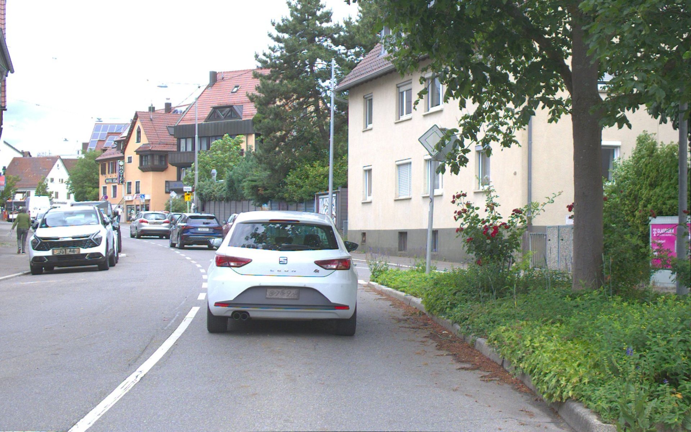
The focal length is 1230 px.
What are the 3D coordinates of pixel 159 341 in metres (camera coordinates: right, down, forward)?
(-2.00, 1.41, 13.43)

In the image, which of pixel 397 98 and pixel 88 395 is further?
pixel 397 98

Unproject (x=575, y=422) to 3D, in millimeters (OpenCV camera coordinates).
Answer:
(1591, 1435, 8456)

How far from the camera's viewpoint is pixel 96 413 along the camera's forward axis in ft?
28.4

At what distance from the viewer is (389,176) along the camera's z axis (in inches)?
1870

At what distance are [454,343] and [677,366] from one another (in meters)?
5.99

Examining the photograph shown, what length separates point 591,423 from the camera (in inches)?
312

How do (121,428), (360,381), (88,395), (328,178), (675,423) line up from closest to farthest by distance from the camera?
(675,423), (121,428), (88,395), (360,381), (328,178)

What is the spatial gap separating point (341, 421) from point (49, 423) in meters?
1.96

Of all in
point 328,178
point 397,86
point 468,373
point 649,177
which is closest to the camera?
point 468,373

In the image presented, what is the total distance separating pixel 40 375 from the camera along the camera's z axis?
10709mm

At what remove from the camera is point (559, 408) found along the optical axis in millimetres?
8841

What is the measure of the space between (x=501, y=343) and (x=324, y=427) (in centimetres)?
449

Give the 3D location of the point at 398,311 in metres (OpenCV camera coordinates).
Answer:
(0.80, 1.45, 17.98)

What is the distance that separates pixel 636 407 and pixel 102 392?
4276 millimetres

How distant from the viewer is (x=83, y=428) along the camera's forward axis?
803 centimetres

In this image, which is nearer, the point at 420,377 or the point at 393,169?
the point at 420,377

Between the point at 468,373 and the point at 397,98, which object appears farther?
the point at 397,98

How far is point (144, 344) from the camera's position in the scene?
13.1 metres

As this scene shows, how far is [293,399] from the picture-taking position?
9.29m

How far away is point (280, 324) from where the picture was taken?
44.2 ft

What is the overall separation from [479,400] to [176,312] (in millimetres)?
8281

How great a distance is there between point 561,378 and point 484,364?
311cm
